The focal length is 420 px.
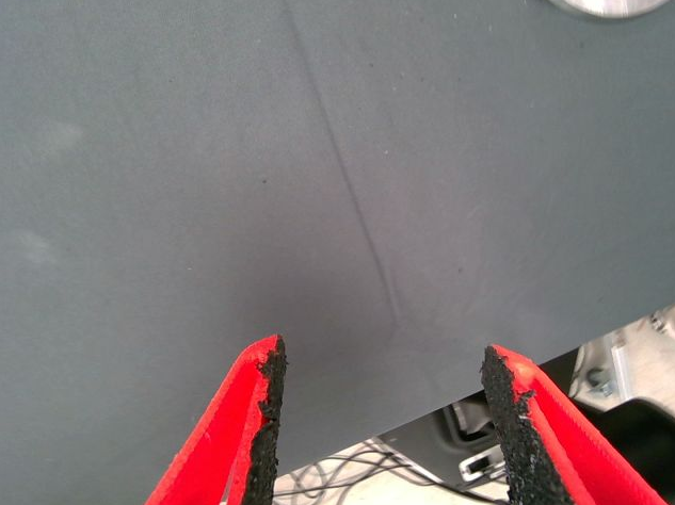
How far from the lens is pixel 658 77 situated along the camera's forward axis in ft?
0.85

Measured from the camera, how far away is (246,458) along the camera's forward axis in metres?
0.07

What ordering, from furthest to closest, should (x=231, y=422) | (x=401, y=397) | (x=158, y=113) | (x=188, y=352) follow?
(x=401, y=397)
(x=188, y=352)
(x=158, y=113)
(x=231, y=422)

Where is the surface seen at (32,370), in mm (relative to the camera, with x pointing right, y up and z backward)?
(-165, -64, -225)

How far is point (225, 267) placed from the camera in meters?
0.23

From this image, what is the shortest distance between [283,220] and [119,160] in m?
0.09

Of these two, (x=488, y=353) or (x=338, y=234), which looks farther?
(x=338, y=234)

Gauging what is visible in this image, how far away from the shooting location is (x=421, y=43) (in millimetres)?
232

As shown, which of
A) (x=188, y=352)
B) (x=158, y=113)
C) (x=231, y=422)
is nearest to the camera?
(x=231, y=422)

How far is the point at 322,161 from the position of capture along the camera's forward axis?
0.766 ft

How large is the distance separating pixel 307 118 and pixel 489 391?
0.18 metres

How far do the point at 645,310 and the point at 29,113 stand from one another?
39.4 cm

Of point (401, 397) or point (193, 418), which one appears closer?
point (193, 418)

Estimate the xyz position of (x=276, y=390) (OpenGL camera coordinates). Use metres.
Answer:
(-0.012, -0.027, -0.080)

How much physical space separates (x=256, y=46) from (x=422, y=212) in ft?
0.42

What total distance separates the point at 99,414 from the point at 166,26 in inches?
8.40

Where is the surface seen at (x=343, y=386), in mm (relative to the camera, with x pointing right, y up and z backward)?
(4, -83, -257)

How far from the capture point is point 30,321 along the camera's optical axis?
221 mm

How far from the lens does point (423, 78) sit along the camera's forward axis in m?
0.23

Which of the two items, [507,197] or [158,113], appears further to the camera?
[507,197]

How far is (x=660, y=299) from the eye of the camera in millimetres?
286

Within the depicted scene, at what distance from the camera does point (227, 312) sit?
0.24 metres

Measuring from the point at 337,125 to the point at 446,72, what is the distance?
0.232 ft
